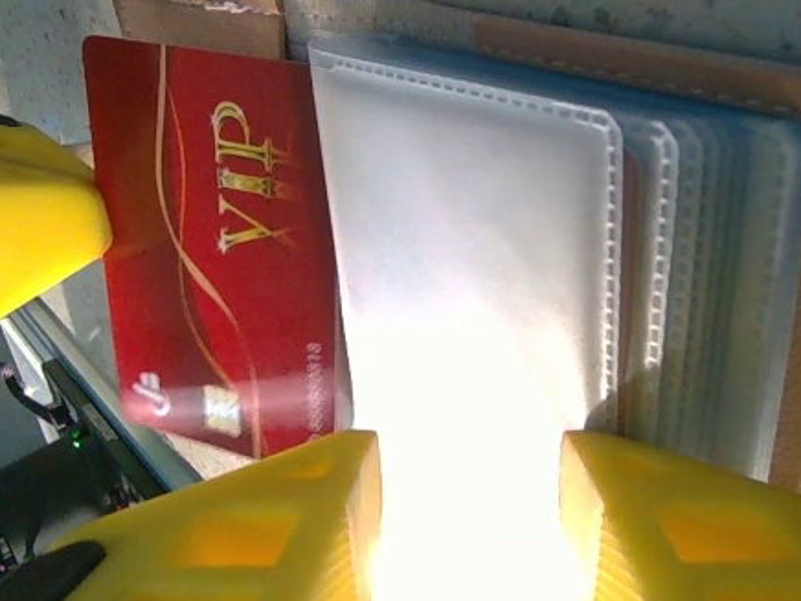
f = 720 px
Relative to the gripper, is the red credit card on the right or the left in this photo?
left
Does a 2.7 cm forward stroke of the gripper carry the fingertips past the red credit card?
Nope
